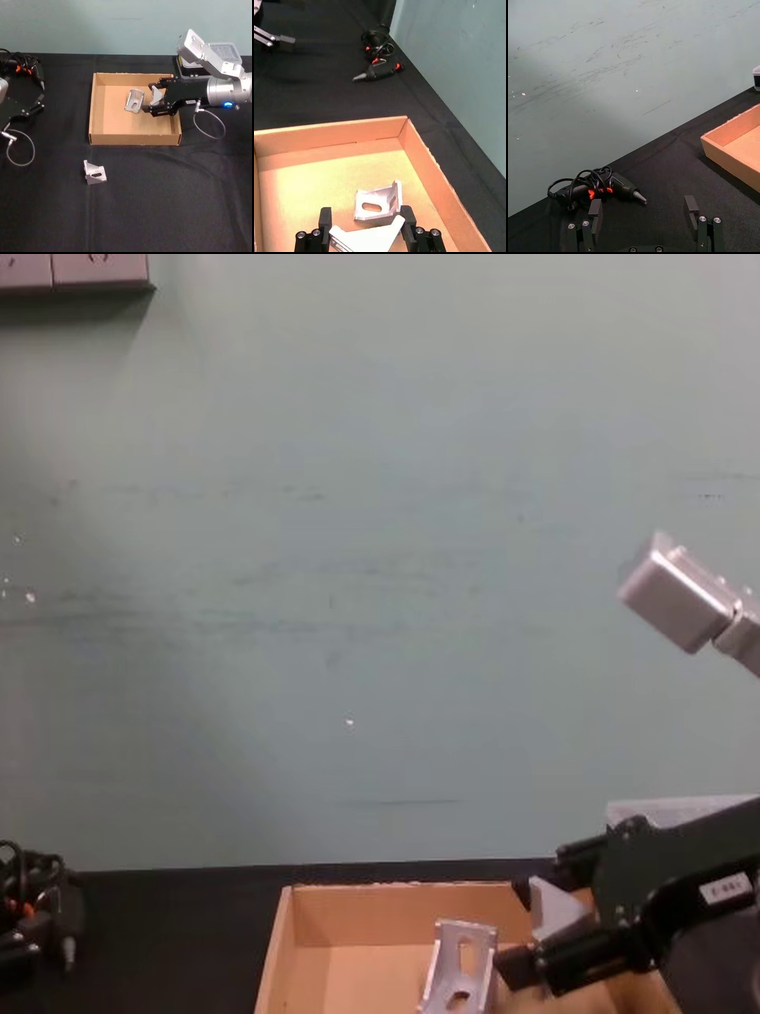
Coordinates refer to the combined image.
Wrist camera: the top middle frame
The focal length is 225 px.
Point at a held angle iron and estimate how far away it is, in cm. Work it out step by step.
Location: (364, 242)
Edges: (333, 247), (397, 236)
Size in pixels = √((397 − 333)² + (247 − 236)²) = 65 px
Actual size ≈ 4.1 cm
Depth = focal length × actual size ÷ size in pixels = 225 × 4.1 ÷ 65 = 14.2 cm
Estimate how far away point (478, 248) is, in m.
0.219
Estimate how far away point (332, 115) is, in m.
0.342
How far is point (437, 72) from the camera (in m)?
0.795
